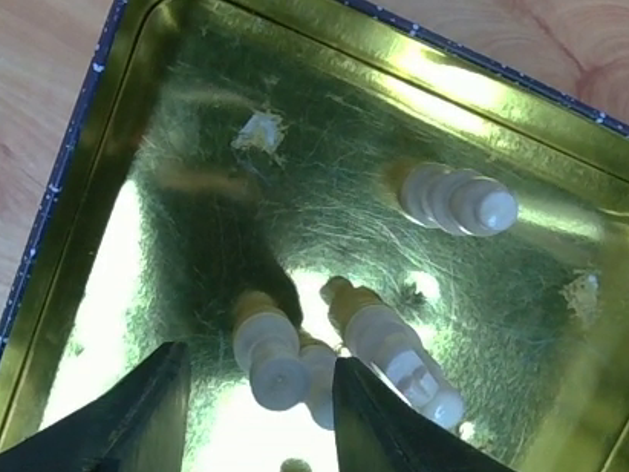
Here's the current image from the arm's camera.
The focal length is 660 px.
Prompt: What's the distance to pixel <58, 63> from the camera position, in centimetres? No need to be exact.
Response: 16 centimetres

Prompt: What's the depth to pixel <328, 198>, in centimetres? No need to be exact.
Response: 18 centimetres

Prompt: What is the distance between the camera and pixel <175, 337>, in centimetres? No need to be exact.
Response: 17 centimetres

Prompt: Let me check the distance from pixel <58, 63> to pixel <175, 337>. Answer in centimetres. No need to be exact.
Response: 8 centimetres

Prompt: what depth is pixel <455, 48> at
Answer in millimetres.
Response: 124 millimetres

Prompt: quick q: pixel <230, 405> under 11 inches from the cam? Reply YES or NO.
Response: YES

